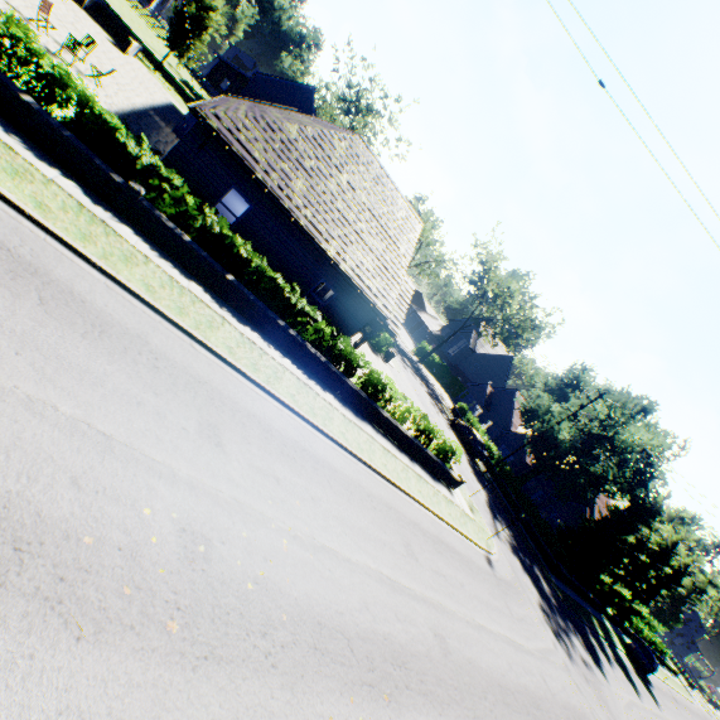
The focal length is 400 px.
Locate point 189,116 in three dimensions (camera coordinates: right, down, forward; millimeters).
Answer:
(-10304, -14733, 24146)

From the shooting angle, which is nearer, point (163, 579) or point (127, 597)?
point (127, 597)

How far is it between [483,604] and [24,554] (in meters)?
15.3

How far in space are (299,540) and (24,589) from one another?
5.18 m

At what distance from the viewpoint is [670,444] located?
30.9 metres

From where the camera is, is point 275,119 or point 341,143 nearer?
point 275,119

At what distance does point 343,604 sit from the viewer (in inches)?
334

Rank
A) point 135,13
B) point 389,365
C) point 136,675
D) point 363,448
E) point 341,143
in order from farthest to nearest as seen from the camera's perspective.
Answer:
point 135,13, point 389,365, point 341,143, point 363,448, point 136,675

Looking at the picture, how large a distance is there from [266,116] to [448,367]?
47275mm

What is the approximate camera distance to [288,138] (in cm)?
1572

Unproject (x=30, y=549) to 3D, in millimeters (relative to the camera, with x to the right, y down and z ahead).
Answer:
(-3772, 2167, 4511)

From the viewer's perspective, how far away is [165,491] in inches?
259

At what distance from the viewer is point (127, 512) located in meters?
5.79

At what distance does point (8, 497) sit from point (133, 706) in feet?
9.08

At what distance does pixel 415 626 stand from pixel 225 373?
26.7ft

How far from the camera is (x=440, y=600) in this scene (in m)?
12.4

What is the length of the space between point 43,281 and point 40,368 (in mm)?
2253

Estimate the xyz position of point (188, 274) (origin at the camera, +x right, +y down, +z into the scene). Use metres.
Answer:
(-5.43, -2.72, 12.62)

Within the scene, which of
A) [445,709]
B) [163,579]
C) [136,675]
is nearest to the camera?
[136,675]

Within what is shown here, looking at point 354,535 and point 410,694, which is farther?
point 354,535

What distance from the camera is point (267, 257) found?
53.6ft

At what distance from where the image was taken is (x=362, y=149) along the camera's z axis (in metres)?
19.2

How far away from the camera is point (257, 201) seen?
1508 cm
